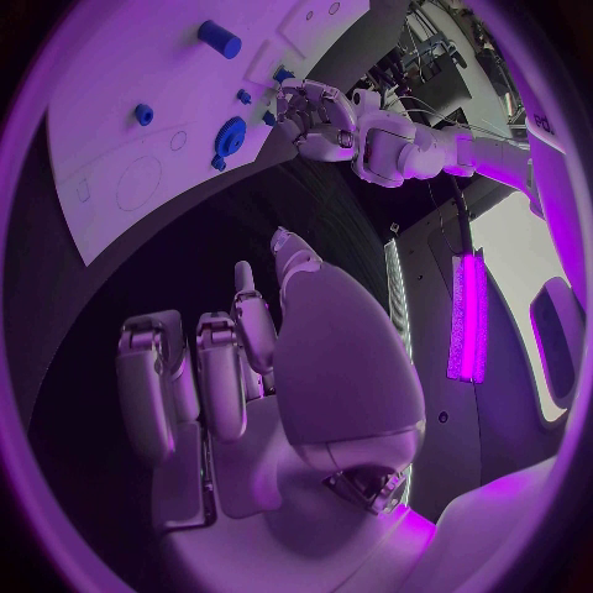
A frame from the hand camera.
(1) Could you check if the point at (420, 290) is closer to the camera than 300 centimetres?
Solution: yep
